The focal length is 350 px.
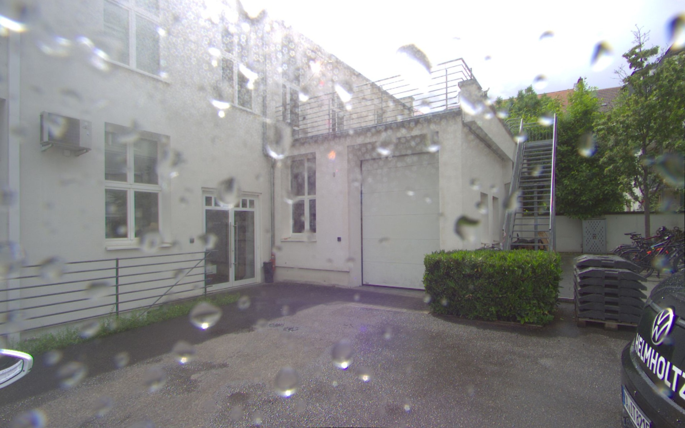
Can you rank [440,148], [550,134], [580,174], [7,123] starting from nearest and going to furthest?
[7,123] → [440,148] → [580,174] → [550,134]

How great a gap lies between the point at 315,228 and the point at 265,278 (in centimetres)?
212

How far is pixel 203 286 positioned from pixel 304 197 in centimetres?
373

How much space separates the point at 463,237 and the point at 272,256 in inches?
222

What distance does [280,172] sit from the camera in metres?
10.6

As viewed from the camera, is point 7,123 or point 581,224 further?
point 581,224

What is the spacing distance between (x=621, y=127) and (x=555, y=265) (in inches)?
314

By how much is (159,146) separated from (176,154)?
1.58ft

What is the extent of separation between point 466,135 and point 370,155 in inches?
104

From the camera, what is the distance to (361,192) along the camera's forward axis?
9813mm

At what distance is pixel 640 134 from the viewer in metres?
11.1

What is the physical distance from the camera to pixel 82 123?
6.28 meters

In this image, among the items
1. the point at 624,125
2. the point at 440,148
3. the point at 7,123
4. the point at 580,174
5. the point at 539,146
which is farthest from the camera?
the point at 580,174

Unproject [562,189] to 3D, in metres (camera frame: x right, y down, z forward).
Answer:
(9.77, -1.31, 15.62)

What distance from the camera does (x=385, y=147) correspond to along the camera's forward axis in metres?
9.31

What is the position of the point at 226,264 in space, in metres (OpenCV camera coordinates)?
(-3.96, 1.42, 11.85)

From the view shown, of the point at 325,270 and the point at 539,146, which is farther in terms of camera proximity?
the point at 539,146

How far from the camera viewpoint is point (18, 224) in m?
5.74

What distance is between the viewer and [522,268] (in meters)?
5.32

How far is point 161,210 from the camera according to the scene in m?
8.25

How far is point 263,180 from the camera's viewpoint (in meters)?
10.5

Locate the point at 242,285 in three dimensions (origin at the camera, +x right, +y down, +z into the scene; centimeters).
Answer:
(-283, 177, 985)
